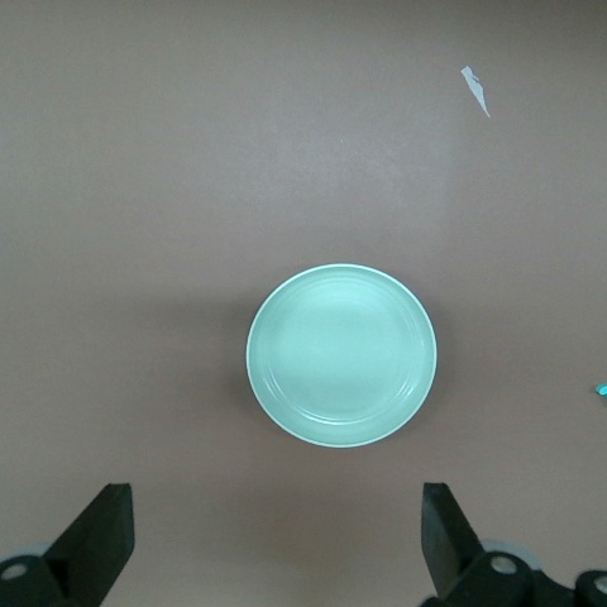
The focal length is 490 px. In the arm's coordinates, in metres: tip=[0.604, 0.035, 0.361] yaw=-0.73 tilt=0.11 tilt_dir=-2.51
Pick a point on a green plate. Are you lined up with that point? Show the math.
Green plate: pixel (343, 357)
Going straight down, the gripper lands at: (308, 301)
Error right in the picture ≈ 0.037 m
Error up in the picture ≈ -0.062 m
Picture right, in the arm's axes = (cos(yaw), sin(yaw)) = (cos(-0.73), sin(-0.73)) = (0.745, -0.667)
Picture up, in the arm's axes = (-sin(yaw), cos(yaw)) = (0.667, 0.745)
Move = error right × picture right + error up × picture up = 0.037 × (0.745, -0.667) + (-0.062) × (0.667, 0.745) = (-0.014, -0.071) m
Goal = tip + move = (0.604, 0.035) + (-0.014, -0.071) = (0.590, -0.036) m
Length of the move = √((-0.014)² + (-0.071)²) = 0.072 m
Lined up (within 0.02 m)? 0.072 ≥ 0.02, so no
